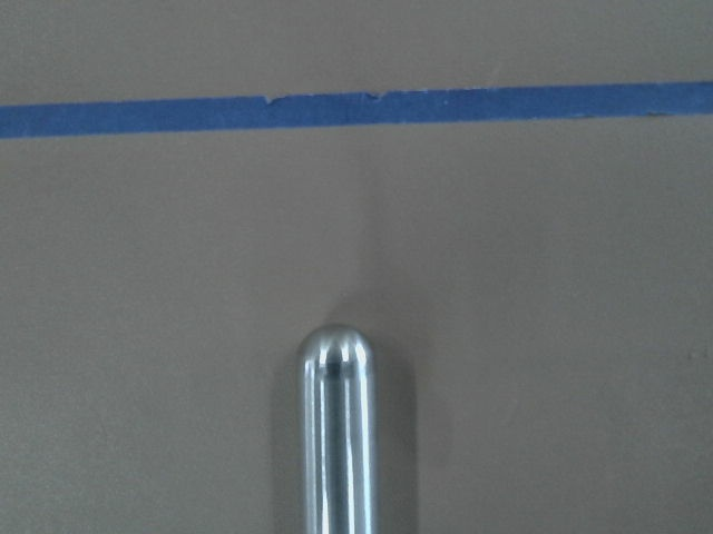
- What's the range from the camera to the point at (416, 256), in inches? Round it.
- 7 inches
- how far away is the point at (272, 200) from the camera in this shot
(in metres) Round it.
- 0.16 metres
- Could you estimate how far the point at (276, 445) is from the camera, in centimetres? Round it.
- 17 centimetres
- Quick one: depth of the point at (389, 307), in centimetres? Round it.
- 17 centimetres
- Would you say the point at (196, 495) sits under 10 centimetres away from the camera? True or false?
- false
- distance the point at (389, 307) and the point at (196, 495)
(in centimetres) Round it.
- 9 centimetres
